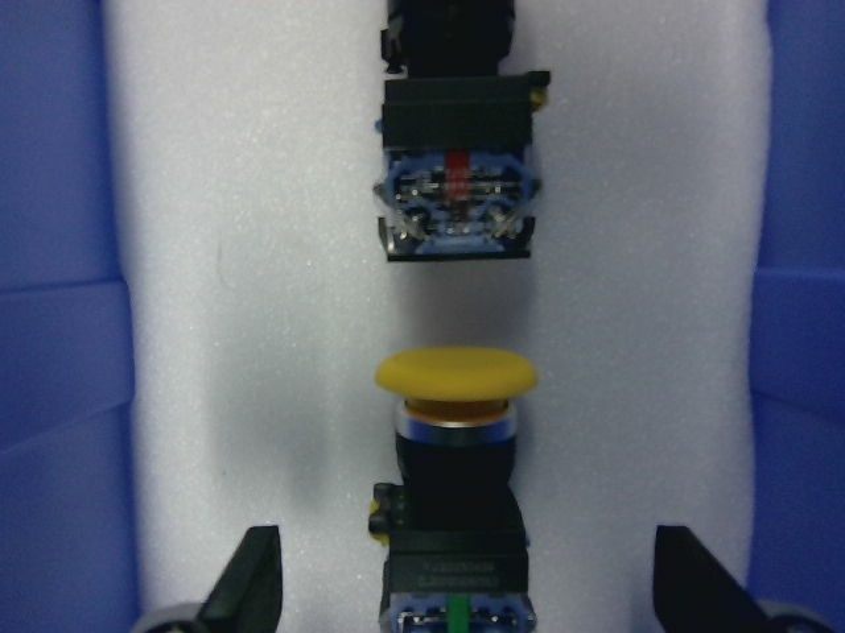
How far is the yellow button near [446, 375] from where the fingertips are? Report lengths in cm.
Answer: ~4.7 cm.
